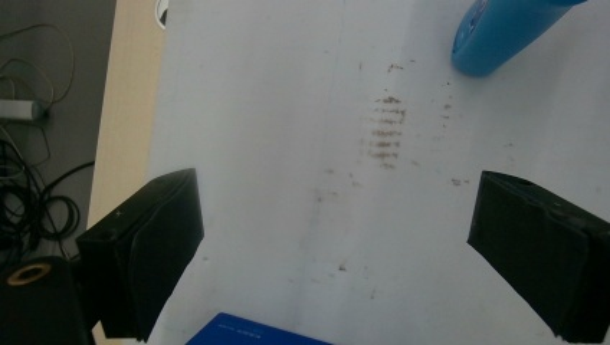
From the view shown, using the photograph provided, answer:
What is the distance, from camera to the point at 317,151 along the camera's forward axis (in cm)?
33.1

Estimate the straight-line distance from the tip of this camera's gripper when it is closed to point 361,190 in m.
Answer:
0.21

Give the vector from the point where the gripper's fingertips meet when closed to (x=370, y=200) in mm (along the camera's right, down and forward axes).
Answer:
(57, 21, 208)

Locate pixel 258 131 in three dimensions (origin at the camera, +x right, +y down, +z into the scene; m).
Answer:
(-0.052, -0.045, 0.343)

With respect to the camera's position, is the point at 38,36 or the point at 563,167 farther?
the point at 38,36

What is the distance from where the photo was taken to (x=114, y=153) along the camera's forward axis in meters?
0.40

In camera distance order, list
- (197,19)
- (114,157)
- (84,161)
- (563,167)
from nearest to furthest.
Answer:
1. (563,167)
2. (197,19)
3. (114,157)
4. (84,161)

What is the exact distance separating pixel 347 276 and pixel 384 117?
17.0 centimetres

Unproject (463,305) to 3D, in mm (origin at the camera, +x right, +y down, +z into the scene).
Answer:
(157, 131, 307)

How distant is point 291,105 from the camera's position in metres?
0.34

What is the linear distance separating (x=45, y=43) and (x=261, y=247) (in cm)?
149.1

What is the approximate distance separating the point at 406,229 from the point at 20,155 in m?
1.62

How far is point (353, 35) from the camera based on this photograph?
12.69 inches

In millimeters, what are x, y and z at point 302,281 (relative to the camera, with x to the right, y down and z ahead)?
(-3, 117, 336)

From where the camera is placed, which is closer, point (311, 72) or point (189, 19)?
point (311, 72)

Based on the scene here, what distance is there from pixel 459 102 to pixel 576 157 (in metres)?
0.12

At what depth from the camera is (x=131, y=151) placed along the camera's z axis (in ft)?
1.29

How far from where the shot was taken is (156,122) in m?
0.37

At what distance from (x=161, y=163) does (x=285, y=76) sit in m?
0.18

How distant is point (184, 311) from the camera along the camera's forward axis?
361 millimetres

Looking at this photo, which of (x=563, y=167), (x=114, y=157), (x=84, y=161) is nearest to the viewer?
(x=563, y=167)

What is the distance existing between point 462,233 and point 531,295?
262mm

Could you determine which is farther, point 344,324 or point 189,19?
point 189,19

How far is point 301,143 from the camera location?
33.4 centimetres

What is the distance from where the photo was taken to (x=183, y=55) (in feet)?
1.18

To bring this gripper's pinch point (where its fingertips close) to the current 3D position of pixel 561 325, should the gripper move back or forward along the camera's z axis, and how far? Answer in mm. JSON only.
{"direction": "back", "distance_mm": 53}

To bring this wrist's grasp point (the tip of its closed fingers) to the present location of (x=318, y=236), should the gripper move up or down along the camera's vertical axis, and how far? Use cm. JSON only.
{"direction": "down", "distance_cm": 6.0}
